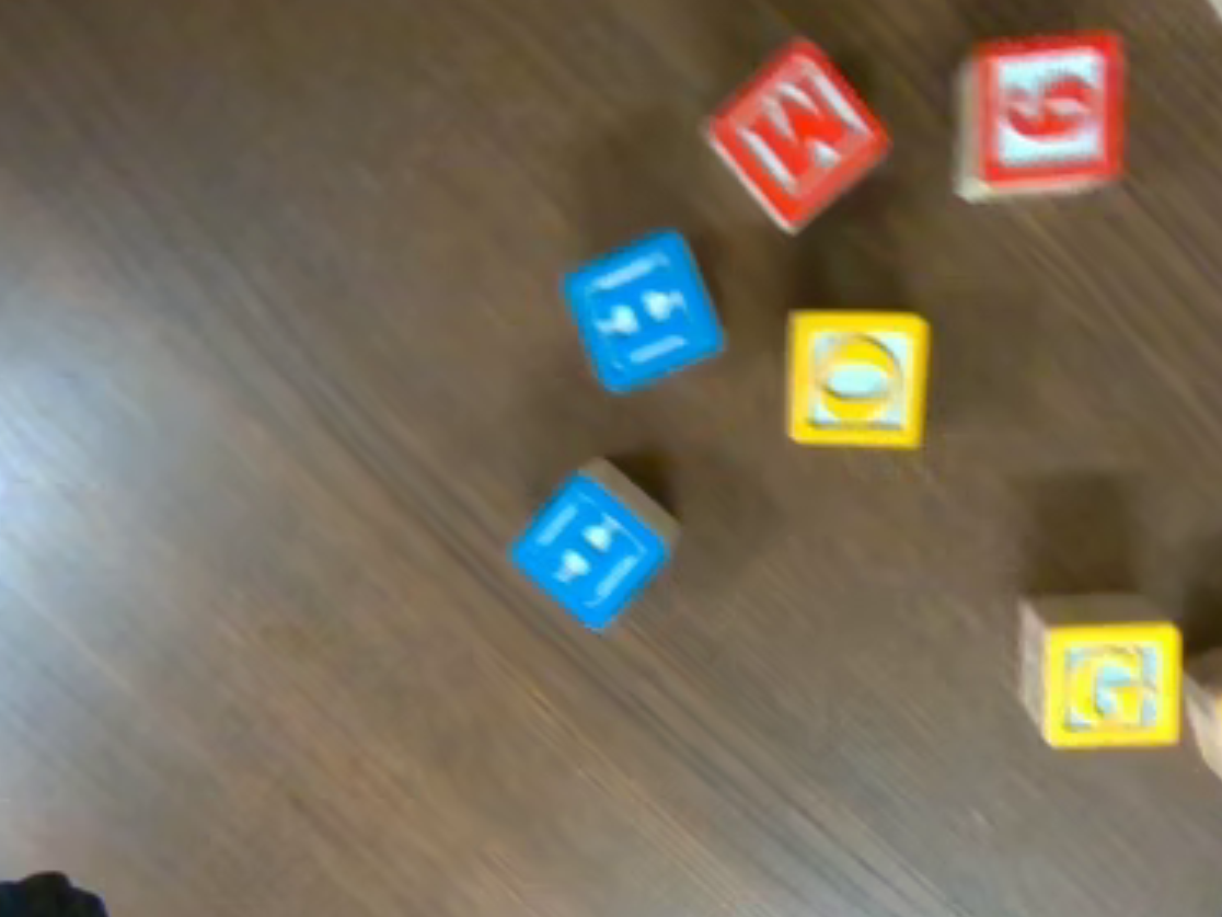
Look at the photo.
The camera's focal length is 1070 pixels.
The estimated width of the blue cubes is 31 mm.
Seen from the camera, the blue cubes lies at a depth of 254 mm.
